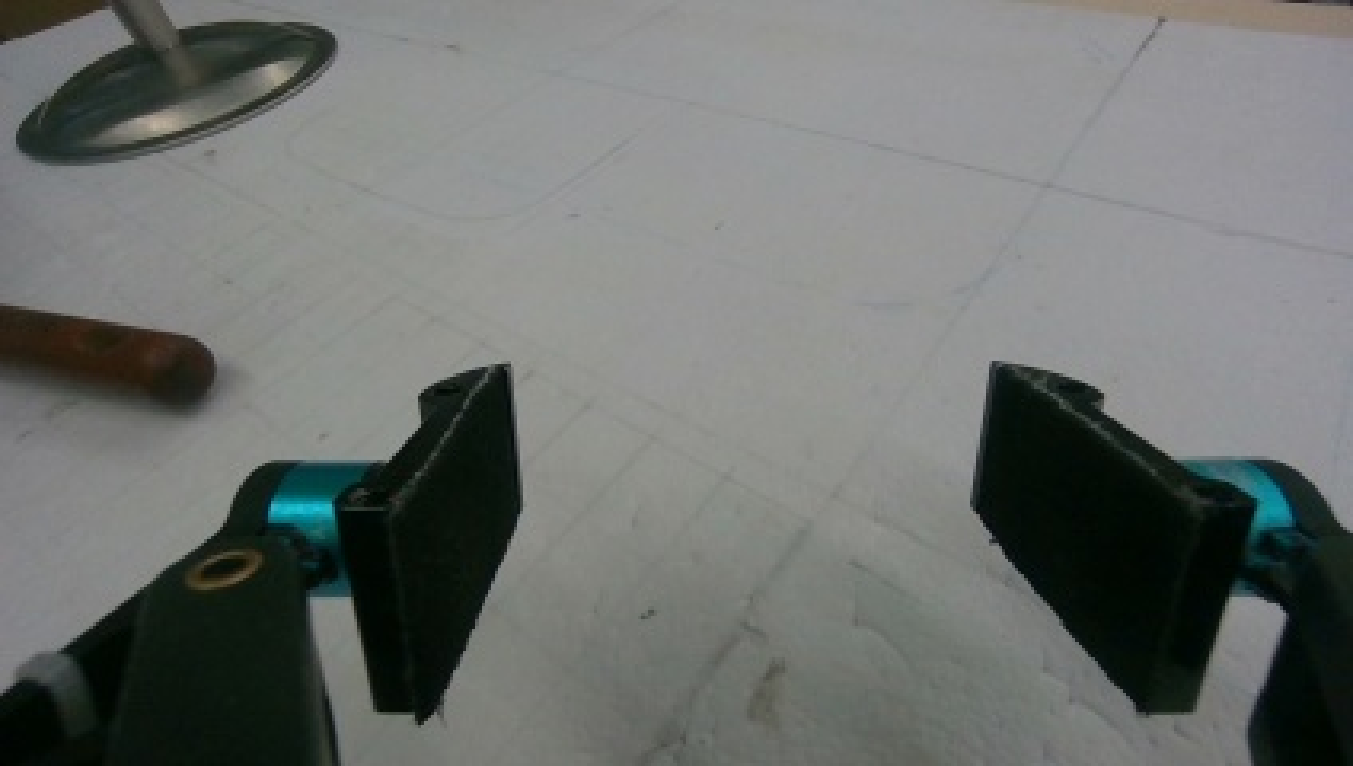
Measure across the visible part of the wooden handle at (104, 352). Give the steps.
Actual size: about 1.6 cm
Edge pixels: (99, 382), (111, 322)
Size in pixels = sqrt((111 - 99)^2 + (382 - 322)^2) = 61 px
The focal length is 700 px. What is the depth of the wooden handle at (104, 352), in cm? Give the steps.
Distance from the camera = focal length * actual size / size in pixels = 700 * 1.6 / 61 = 18.4 cm
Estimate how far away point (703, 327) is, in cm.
17.6
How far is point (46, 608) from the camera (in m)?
0.142
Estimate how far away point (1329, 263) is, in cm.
16.3
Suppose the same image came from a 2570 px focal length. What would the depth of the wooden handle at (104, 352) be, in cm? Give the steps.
Distance from the camera = focal length * actual size / size in pixels = 2570 * 1.6 / 61 = 67.4 cm
